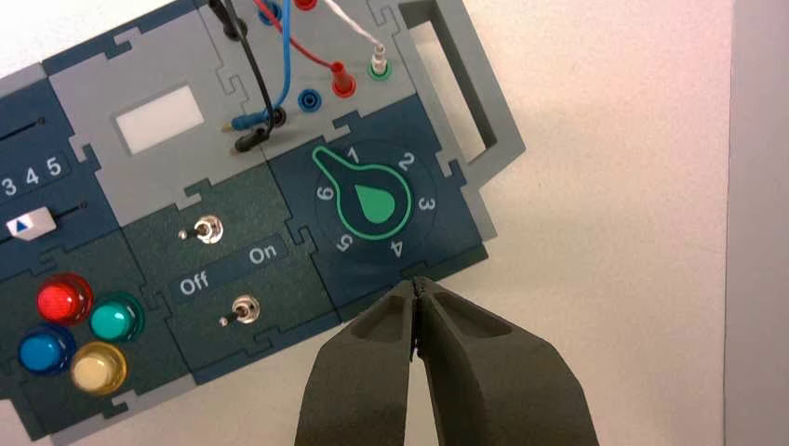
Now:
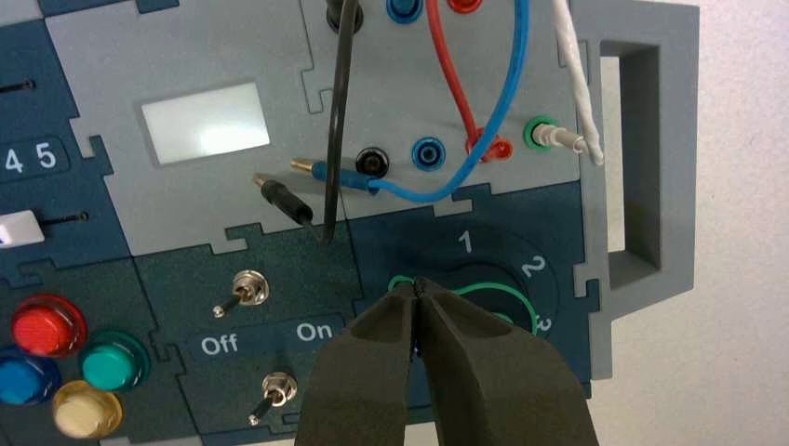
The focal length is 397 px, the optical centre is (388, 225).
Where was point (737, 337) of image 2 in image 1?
[634, 222]
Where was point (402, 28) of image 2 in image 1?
[271, 27]
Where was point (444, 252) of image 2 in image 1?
[340, 166]
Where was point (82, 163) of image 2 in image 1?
[78, 166]
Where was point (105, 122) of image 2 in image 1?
[92, 133]
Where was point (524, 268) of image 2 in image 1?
[400, 164]
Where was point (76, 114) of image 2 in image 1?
[72, 133]
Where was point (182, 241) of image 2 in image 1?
[155, 206]
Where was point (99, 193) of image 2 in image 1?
[92, 185]
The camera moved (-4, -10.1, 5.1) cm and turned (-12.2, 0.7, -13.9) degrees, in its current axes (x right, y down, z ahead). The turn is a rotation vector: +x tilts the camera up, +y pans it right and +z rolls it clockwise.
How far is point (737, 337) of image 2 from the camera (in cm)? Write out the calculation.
Same point in image 1: (634, 222)
Lens distortion: small
With the camera's turn undone = (634, 222) rotated by (12.2, -0.7, 13.9) degrees = (633, 197)
Shift in y = 197 - 337 = -140 px
Pixels from centre = 197 - 225 = -28 px
Depth = (focal length * move down - pixels from centre * move ahead) / shift = (397 * (-10.1) - (-28) * 5.1) / (-140) = (-4009.7 - (-142.8)) / (-140) = -3866.9 / (-140) = 27.6 cm
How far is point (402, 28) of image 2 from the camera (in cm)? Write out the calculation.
Same point in image 1: (271, 27)
Lens distortion: small
With the camera's turn undone = (271, 27) rotated by (12.2, -0.7, 13.9) degrees = (318, -122)
Shift in y = -122 - 28 = -150 px
Pixels from centre = -122 - 225 = -347 px
Depth = (focal length * move down - pixels from centre * move ahead) / shift = (397 * (-10.1) - (-347) * 5.1) / (-150) = (-4009.7 - (-1769.7)) / (-150) = -2240 / (-150) = 14.9 cm
